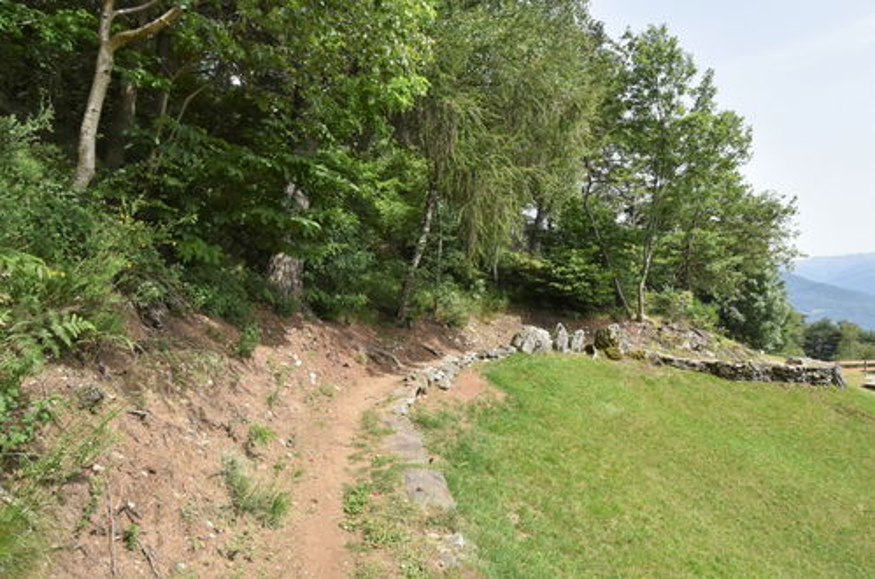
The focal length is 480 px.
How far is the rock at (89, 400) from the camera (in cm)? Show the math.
Edge pixels: (77, 397), (106, 397)
True span: about 26.6 cm
Span in pixels = 106 - 77 = 29 px
Distance = focal length * true span / span in pixels = 480 * 26.6 / 29 = 440.3 cm
